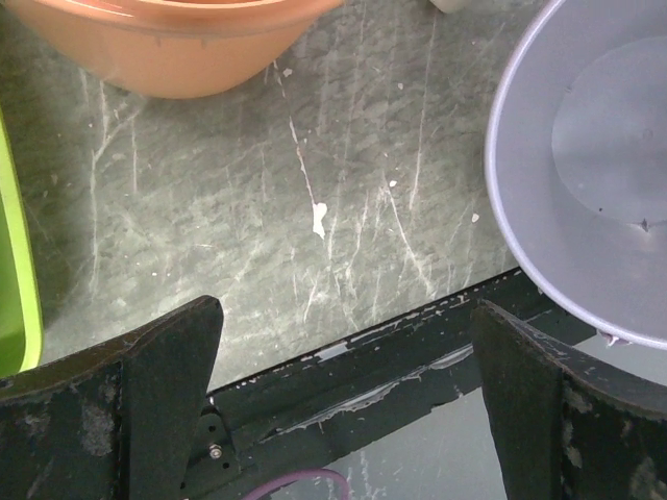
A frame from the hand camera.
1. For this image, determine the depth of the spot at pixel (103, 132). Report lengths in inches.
Approx. 14.3 in
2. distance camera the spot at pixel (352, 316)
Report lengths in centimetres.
Approx. 45.1 cm
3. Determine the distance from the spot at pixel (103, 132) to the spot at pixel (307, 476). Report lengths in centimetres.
Approx. 36.5 cm
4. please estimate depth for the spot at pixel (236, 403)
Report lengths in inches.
Approx. 16.6 in
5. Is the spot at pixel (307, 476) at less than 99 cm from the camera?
Yes
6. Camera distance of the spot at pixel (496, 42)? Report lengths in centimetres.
Approx. 46.6 cm
